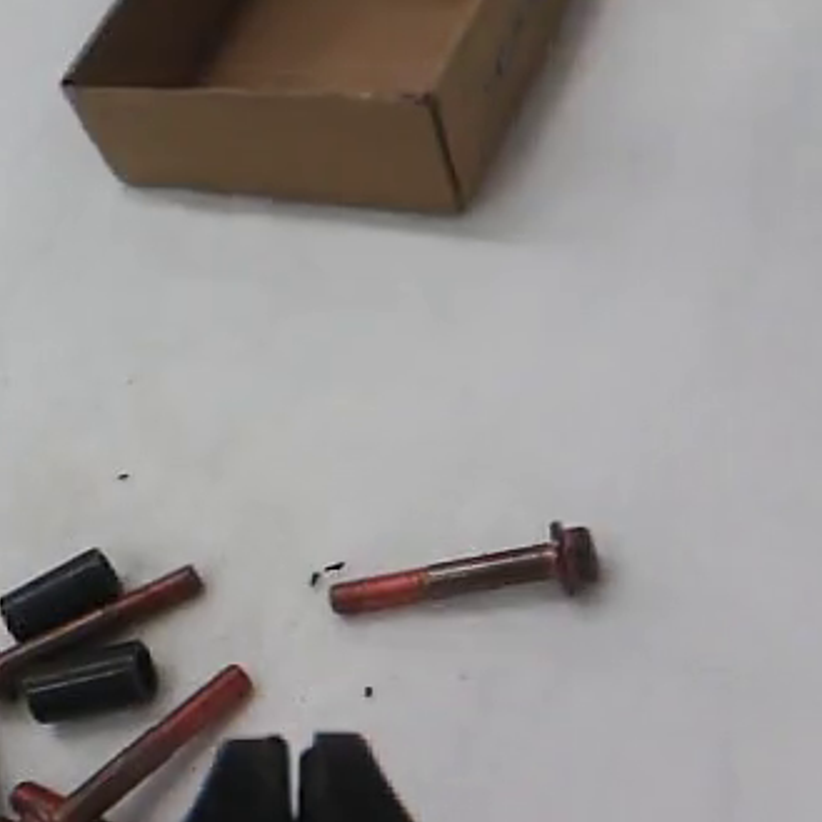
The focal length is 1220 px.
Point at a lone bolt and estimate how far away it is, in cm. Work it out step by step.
Location: (463, 570)
Edge pixels: (341, 581), (595, 555)
Apparent size = sqrt((595 - 341)^2 + (581 - 555)^2) = 255 px
Real size ≈ 7.0 cm
Depth = focal length * real size / apparent size = 1220 * 7.0 / 255 = 33.5 cm
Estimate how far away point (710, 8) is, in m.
0.441
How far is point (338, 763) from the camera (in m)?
0.116
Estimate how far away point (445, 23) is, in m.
0.476
